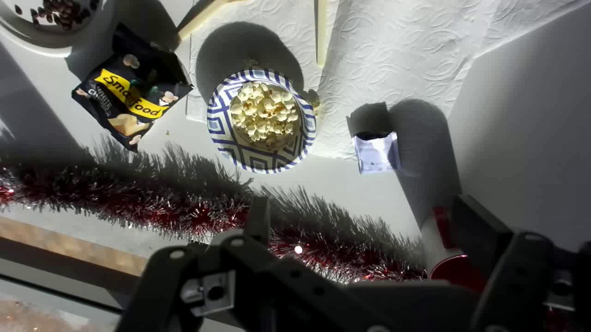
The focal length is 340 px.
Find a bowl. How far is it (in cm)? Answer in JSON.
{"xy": [259, 159], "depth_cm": 49.9}
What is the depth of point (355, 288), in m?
0.099
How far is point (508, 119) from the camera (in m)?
0.445
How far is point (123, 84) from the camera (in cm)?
45.3
